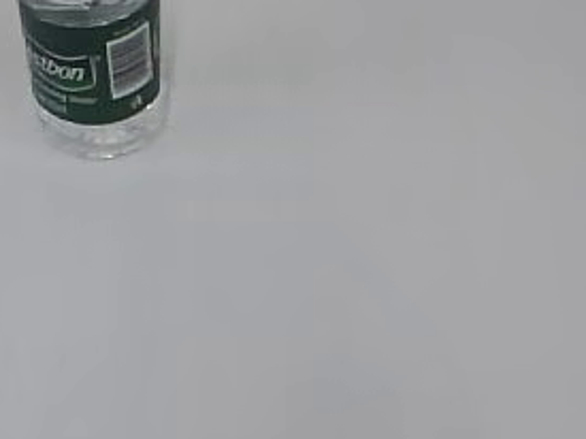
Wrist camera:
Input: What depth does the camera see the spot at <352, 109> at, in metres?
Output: Close to 0.489m.
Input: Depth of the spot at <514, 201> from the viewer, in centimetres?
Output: I'd estimate 45.8cm.
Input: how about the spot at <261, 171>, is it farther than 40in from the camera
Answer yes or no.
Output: No
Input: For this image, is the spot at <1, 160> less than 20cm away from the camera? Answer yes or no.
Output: No
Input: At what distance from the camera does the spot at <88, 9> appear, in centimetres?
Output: It's roughly 39.4cm from the lens.
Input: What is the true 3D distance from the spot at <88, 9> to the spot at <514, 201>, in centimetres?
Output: Estimated: 19.6cm.
